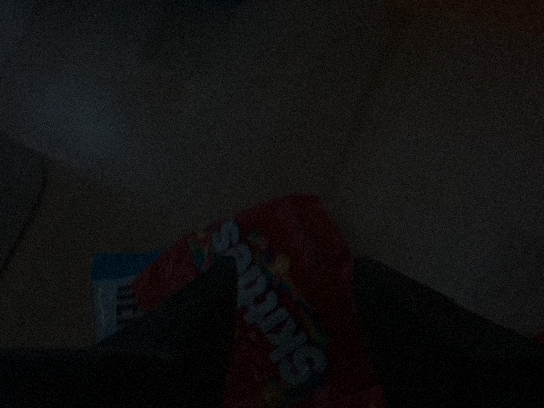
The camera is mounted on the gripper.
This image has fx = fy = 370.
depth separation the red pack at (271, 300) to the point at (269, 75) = 4.2 cm.
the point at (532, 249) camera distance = 11.3 cm.
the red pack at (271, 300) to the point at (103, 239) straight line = 8.5 cm.
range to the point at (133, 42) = 18.7 cm.
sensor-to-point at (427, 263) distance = 12.0 cm.
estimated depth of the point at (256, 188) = 14.5 cm.
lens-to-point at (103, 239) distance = 15.8 cm.
